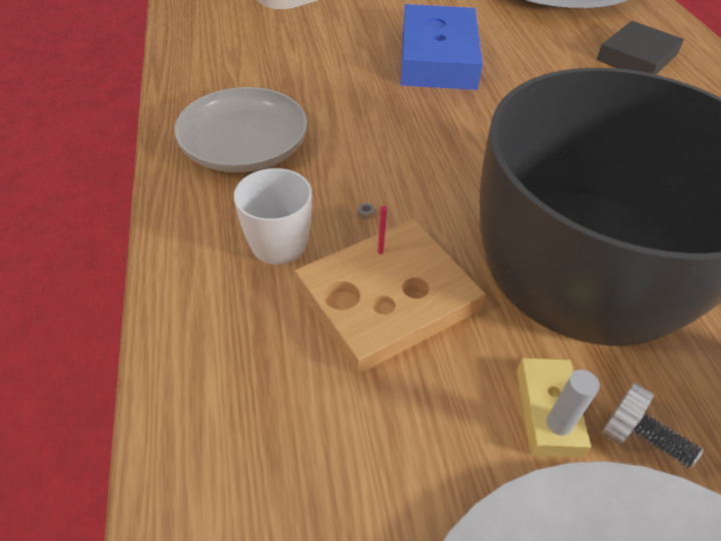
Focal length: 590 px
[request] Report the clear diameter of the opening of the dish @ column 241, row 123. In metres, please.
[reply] roughly 0.118 metres
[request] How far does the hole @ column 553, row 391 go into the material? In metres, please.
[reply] roughly 0.006 metres
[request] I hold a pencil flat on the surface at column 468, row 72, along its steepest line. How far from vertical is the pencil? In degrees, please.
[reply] roughly 0 deg
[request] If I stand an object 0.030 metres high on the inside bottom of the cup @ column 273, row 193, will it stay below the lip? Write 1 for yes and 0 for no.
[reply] 1
